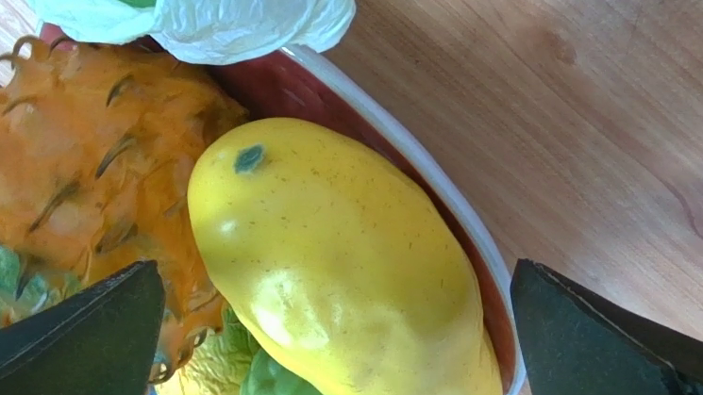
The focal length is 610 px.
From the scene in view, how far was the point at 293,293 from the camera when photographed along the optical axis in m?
0.129

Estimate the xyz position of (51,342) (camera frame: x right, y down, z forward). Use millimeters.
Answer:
(-46, 22, 91)

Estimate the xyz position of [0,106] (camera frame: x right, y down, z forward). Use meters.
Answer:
(-0.093, -0.024, 0.158)

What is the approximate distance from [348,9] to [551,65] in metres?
0.067

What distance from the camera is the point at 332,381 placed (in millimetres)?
143

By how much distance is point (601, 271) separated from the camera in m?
0.181

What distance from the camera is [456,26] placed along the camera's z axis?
151mm

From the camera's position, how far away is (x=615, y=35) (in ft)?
0.429

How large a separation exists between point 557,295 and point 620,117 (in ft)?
0.162

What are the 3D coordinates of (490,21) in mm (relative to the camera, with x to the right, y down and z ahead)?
(33, -42, 144)

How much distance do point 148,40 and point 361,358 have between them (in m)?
0.108

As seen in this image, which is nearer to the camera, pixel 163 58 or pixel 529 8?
pixel 529 8

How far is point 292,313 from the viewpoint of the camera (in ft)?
0.430

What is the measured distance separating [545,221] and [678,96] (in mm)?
57

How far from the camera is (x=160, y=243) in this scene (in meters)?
0.148

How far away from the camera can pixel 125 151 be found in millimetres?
148

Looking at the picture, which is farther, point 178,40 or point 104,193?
point 104,193

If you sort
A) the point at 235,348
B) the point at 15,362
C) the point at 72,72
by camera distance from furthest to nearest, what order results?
the point at 235,348 > the point at 72,72 > the point at 15,362

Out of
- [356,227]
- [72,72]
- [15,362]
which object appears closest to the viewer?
[15,362]

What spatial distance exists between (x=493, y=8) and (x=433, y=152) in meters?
0.054

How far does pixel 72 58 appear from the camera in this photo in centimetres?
16.6

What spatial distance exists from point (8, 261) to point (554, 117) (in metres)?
0.133
